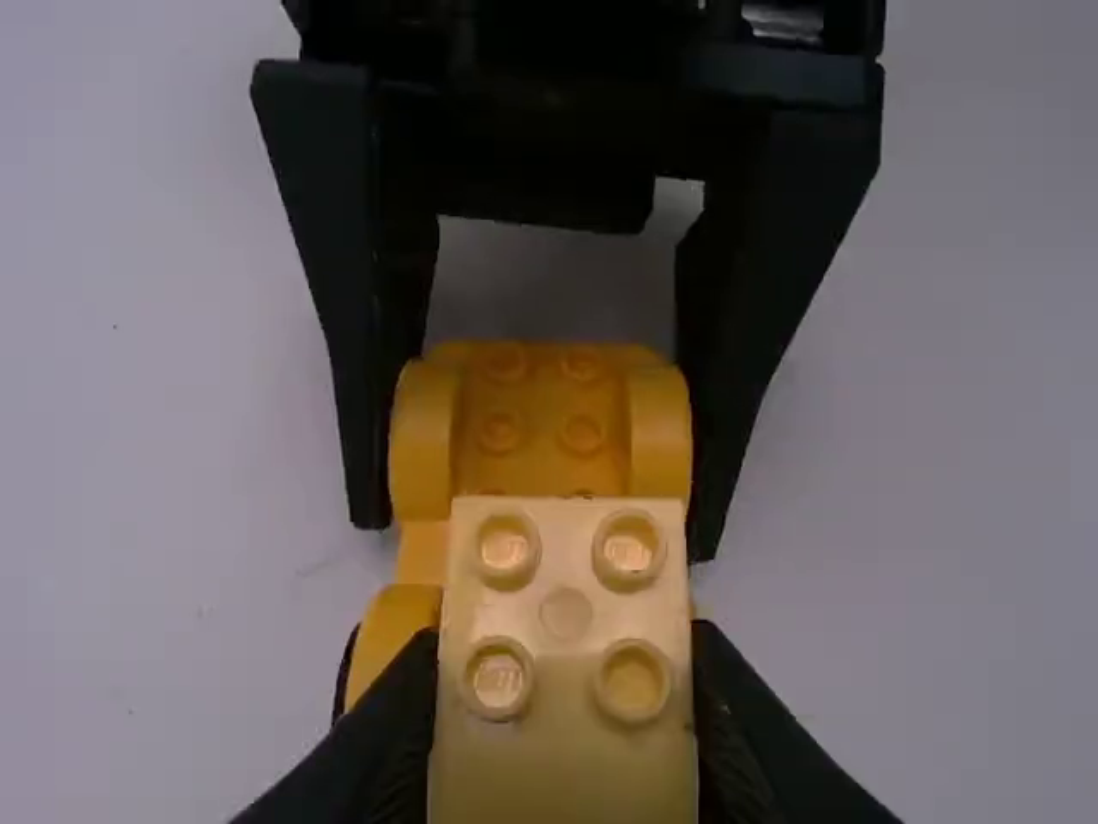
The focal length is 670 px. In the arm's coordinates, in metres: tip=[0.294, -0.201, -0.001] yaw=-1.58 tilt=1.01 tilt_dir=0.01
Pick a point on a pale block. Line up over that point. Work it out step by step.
Pale block: pixel (565, 601)
Where the gripper would land: (567, 661)
Error right in the picture ≈ 0.000 m
Error up in the picture ≈ 0.005 m
Picture right, in the arm's axes = (cos(yaw), sin(yaw)) = (cos(-1.58), sin(-1.58)) = (-0.009, -1.000)
Picture up, in the arm's axes = (-sin(yaw), cos(yaw)) = (1.000, -0.009)
Move = error right · picture right + error up · picture up = 0.000 · (-0.009, -1.000) + 0.005 · (1.000, -0.009) = (0.005, 0.000) m
Goal = tip + move = (0.294, -0.201) + (0.005, 0.000) = (0.299, -0.201) m
Length of the move = √(0.005² + 0.000²) = 0.005 m
Lined up before the move (within 0.02 m)? 0.005 < 0.02, so yes
